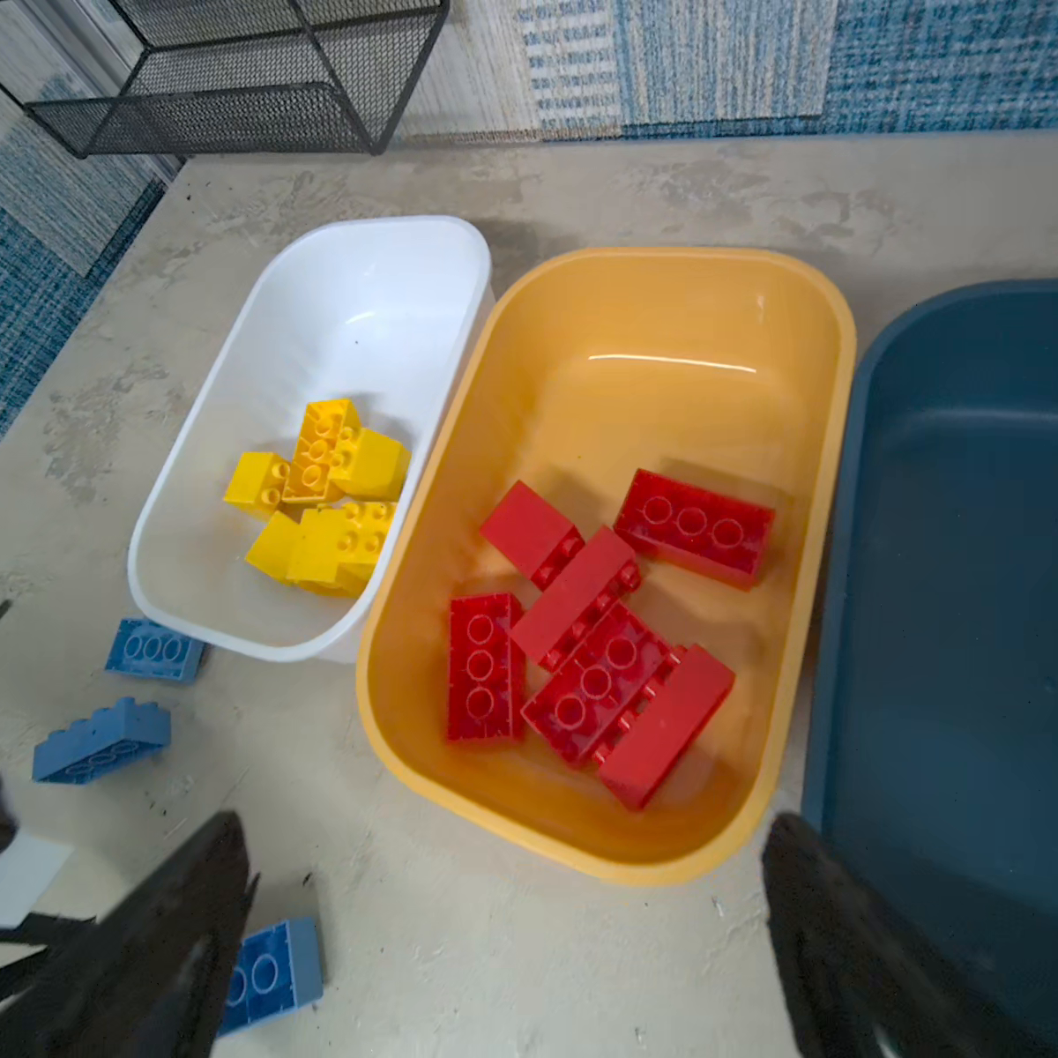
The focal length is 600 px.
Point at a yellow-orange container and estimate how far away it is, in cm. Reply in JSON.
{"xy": [671, 361], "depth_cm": 32.4}
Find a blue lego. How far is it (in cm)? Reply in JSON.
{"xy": [124, 733], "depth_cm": 32.1}
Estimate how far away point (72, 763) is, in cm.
32.2
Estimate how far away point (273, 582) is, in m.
0.360
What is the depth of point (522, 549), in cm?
28.2
